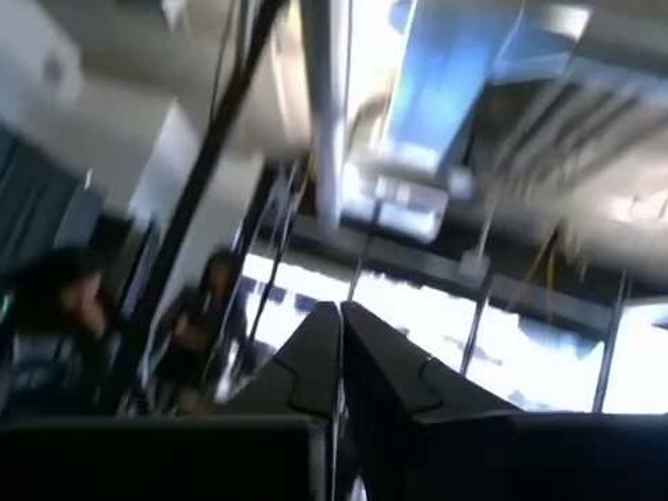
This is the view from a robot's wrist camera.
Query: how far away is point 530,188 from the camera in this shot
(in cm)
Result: Its depth is about 296.4 centimetres.
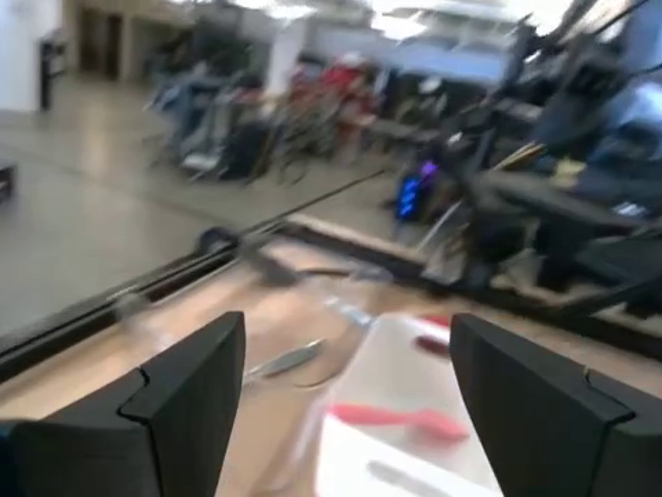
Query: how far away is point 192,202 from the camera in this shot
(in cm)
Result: Its depth is about 280.9 centimetres.
